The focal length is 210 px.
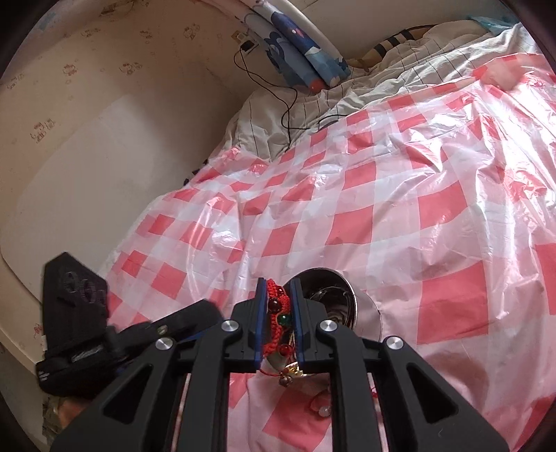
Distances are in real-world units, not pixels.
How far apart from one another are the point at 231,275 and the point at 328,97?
0.641m

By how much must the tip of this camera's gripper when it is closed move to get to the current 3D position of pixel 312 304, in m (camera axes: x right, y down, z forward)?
(0.014, -0.004, -0.036)

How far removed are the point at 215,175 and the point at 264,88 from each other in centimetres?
44.6

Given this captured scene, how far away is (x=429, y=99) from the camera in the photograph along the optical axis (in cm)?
27.9

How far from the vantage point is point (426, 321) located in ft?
0.387

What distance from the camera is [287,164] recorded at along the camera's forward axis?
21.02 inches

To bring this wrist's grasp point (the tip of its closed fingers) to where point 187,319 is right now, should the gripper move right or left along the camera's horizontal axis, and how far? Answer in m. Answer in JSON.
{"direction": "left", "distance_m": 0.057}

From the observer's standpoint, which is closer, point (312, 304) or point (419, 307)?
point (312, 304)

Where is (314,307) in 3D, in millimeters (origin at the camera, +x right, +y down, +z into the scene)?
(16, 33, 91)

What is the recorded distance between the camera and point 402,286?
0.507 ft

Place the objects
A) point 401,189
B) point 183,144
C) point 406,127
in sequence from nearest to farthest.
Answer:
point 401,189
point 406,127
point 183,144

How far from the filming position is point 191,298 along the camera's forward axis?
33.6 centimetres

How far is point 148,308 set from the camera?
31.1 centimetres

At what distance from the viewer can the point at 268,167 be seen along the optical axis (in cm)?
61.4

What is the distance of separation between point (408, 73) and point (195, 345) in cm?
68.3

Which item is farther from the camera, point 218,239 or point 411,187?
point 218,239

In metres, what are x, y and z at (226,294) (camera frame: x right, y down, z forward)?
(-0.085, 0.098, 0.325)

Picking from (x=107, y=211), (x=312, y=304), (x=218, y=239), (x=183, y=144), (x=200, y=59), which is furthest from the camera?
(x=200, y=59)

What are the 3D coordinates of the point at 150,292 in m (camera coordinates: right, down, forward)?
(-0.235, 0.108, 0.330)

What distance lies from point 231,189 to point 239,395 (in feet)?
1.533

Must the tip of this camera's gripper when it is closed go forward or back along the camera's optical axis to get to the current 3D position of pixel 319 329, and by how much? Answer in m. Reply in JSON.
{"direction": "back", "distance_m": 0.056}

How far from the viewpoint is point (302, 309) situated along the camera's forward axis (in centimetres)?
8.8

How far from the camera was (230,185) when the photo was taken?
55.4 cm

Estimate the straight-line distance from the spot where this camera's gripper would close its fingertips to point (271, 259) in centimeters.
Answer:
17.2

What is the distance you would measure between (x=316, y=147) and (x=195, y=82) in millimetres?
851

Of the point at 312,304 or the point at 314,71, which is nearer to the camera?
the point at 312,304

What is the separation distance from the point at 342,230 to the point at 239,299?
16.8 centimetres
